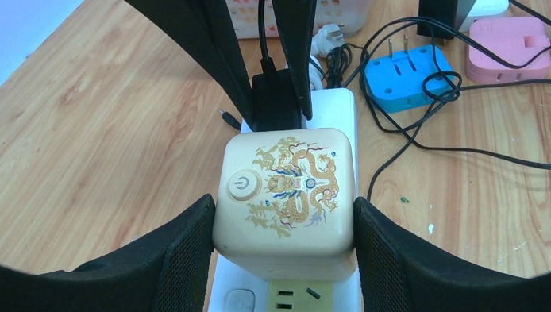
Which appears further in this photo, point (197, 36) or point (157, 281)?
point (197, 36)

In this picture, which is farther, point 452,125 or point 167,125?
point 167,125

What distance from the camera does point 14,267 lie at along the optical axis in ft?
0.952

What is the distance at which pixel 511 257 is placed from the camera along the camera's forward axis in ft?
0.624

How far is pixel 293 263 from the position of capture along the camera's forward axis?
0.439ft

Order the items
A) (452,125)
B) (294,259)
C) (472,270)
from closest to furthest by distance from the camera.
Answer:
(472,270) < (294,259) < (452,125)

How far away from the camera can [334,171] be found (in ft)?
0.445

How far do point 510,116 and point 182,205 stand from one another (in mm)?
261

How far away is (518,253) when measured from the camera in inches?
7.51

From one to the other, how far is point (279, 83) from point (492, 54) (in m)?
0.186

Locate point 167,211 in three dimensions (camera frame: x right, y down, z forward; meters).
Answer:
(-0.087, 0.045, 0.281)

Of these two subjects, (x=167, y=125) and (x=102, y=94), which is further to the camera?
(x=102, y=94)

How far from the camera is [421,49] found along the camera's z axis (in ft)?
0.936

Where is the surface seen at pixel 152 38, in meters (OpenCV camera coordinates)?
(-0.162, -0.155, 0.459)

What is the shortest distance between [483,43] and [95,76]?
1.412ft

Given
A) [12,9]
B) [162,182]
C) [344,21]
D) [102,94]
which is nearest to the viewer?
[162,182]

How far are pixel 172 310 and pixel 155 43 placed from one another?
0.430 m

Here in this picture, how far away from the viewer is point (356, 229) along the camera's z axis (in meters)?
0.131

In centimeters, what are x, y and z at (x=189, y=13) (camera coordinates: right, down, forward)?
(-3.2, -5.3, 12.8)

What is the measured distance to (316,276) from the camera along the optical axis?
0.495ft

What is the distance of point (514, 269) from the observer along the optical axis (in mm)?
187

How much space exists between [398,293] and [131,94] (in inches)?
15.01

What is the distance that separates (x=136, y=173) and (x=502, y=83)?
12.40 inches
